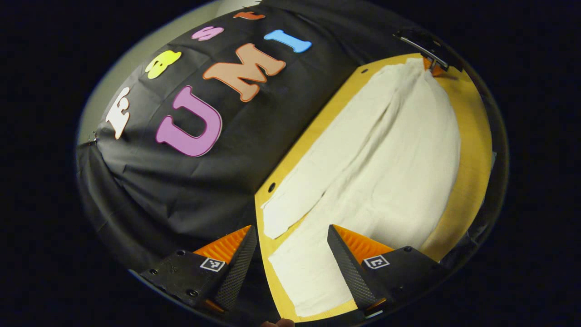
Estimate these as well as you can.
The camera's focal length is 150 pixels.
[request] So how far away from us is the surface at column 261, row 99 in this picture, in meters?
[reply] about 0.599m
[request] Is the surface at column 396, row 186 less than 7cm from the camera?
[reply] nope
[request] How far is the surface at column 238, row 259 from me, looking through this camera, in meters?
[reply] about 0.082m
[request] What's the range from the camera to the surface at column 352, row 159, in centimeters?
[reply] about 29.8cm
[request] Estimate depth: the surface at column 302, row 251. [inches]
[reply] about 9.9in
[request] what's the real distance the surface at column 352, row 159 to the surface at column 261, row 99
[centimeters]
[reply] about 52.6cm
